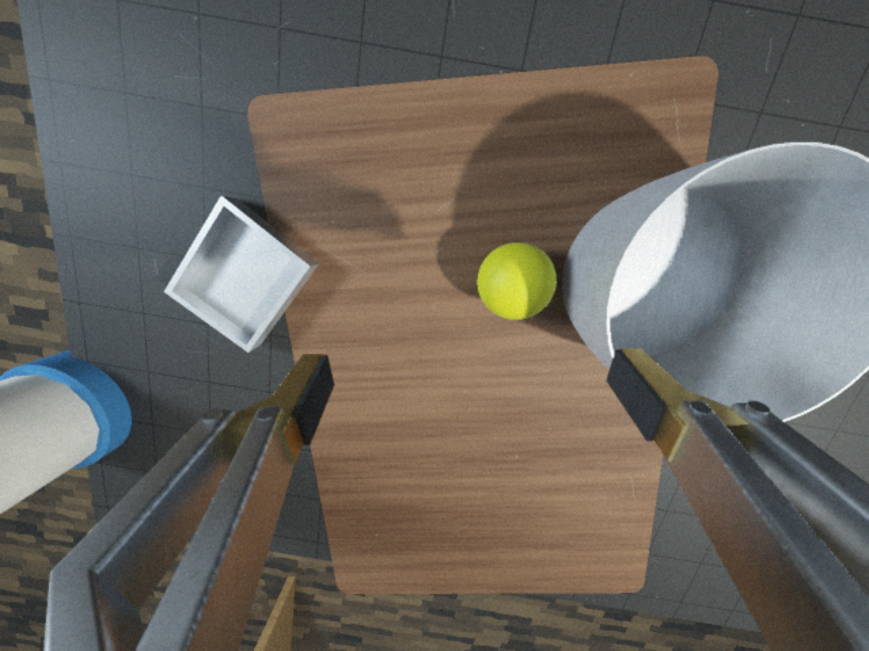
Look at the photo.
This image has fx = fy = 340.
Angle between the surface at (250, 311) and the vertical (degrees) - 90°
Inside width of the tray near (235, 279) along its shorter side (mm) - 59 mm
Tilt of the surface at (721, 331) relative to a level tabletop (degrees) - 81°
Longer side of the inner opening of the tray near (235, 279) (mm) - 71 mm
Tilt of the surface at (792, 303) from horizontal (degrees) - 85°
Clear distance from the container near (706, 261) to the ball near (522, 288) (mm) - 9 mm
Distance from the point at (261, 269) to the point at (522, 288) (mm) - 175 mm
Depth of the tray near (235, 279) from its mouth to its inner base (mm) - 12 mm
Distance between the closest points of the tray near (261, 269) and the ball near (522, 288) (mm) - 108 mm
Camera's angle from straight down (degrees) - 16°
